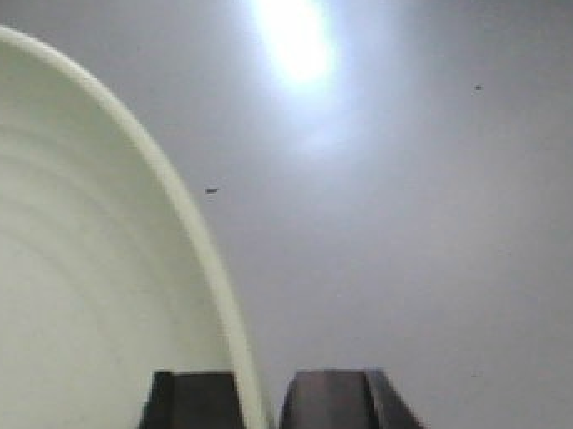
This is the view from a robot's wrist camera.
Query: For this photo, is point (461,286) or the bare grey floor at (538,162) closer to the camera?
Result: point (461,286)
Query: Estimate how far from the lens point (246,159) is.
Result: 2.15 metres
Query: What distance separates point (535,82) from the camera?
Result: 2.07 metres
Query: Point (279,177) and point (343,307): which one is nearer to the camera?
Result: point (343,307)
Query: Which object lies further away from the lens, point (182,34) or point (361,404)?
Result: point (182,34)
